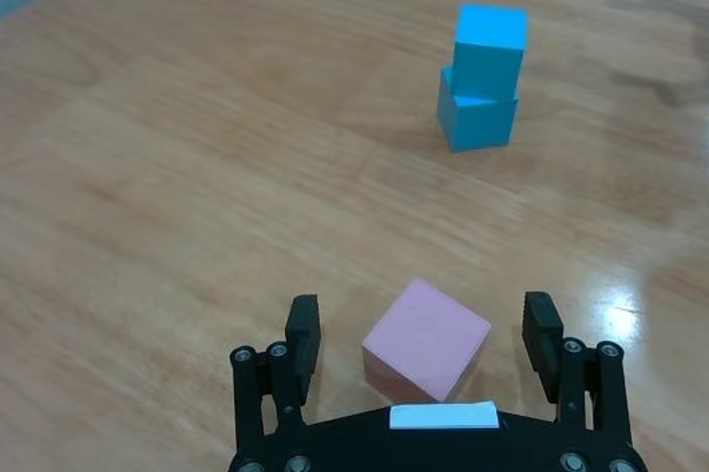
1. I'm curious how wide the pink block is.
3.1 centimetres.
2. How far off is the pink block from whoever took this picture?
16.3 centimetres.
